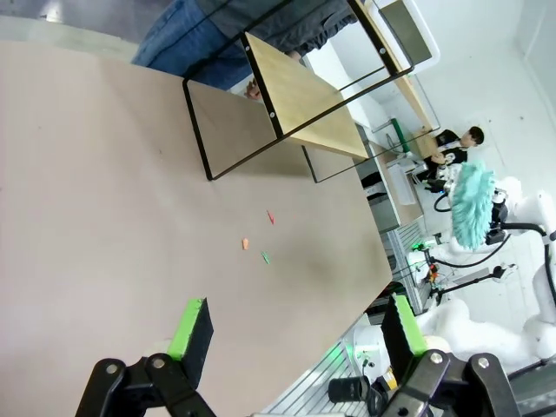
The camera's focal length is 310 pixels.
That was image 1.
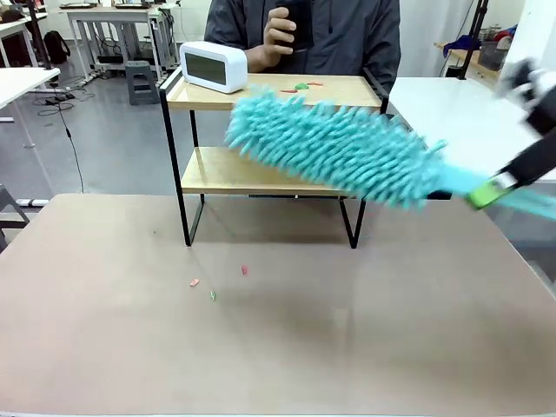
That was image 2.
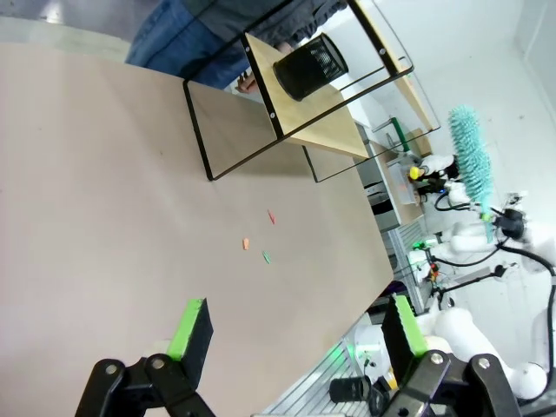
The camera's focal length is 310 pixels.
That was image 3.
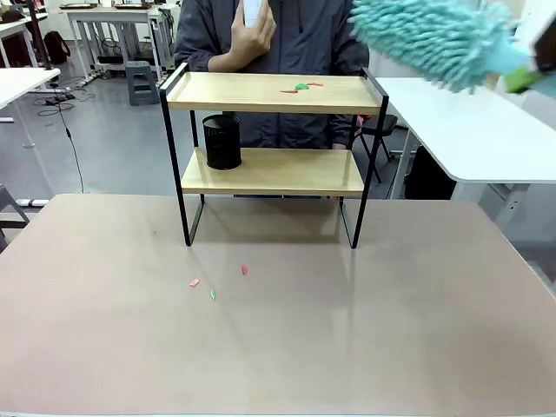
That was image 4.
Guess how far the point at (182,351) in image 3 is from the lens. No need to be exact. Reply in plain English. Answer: Looking through the camera, the point at (182,351) in image 3 is about 0.10 m away.
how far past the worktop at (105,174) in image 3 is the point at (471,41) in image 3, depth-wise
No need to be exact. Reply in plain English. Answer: The range offset of the point at (471,41) in image 3 beyond the worktop at (105,174) in image 3 is 2.31 m.
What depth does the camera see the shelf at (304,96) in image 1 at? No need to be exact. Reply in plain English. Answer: The shelf at (304,96) in image 1 has a depth from the camera of 0.55 m.
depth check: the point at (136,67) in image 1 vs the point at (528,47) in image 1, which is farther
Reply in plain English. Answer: For the point at (136,67) in image 1 versus the point at (528,47) in image 1, the deeper object is the point at (528,47) in image 1.
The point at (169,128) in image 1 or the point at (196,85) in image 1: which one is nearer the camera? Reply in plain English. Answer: Depth-wise, of the point at (169,128) in image 1 and the point at (196,85) in image 1, the nearer is the point at (169,128) in image 1.
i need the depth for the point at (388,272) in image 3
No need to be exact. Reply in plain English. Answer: In camera coordinates, the point at (388,272) in image 3 has a depth of 1.17 m.
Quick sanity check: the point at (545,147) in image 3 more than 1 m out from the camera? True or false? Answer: True
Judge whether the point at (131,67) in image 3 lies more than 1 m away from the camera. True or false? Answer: False
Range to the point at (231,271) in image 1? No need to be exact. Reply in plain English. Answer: Seen from the camera, the point at (231,271) in image 1 lies at a depth of 0.50 m.
